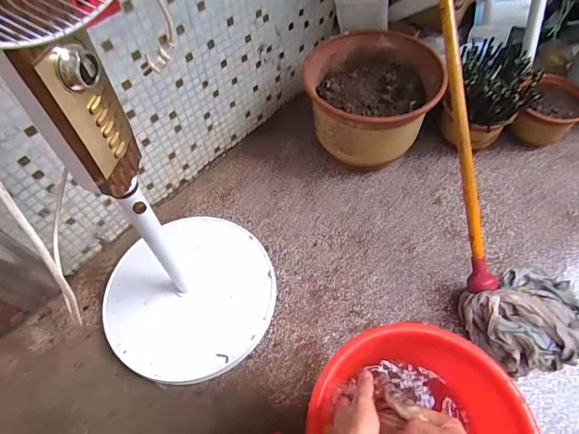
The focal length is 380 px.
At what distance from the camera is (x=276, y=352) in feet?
2.708

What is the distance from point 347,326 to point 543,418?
0.412 m

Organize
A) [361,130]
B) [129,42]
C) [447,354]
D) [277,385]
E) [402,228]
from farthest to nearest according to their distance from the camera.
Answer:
[402,228], [361,130], [277,385], [129,42], [447,354]

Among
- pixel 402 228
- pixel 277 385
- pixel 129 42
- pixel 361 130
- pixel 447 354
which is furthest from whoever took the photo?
pixel 402 228

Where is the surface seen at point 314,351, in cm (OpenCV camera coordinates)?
(5.3, 29.1, 82.2)

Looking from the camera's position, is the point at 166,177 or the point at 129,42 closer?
the point at 129,42

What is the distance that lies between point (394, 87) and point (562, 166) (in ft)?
1.666

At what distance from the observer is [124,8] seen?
26.24 inches

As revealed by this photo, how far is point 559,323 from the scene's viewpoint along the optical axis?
731mm

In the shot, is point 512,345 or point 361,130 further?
point 361,130

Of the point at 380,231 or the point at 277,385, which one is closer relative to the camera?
the point at 277,385

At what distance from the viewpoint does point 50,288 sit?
0.914m

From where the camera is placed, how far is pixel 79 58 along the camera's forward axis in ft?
1.182

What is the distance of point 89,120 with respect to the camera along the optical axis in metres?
0.411

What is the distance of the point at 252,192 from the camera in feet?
3.449

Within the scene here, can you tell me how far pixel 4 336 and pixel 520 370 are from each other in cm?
111.5

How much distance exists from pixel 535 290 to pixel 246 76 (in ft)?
2.748

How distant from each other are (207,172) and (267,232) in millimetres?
269

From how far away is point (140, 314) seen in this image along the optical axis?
84.1 centimetres

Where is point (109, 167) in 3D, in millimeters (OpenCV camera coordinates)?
(-221, -61, 465)

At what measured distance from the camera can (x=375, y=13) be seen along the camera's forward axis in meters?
1.046

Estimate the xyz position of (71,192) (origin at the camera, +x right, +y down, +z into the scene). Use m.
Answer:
(-0.470, -0.052, 0.817)

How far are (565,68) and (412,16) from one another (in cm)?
53.2
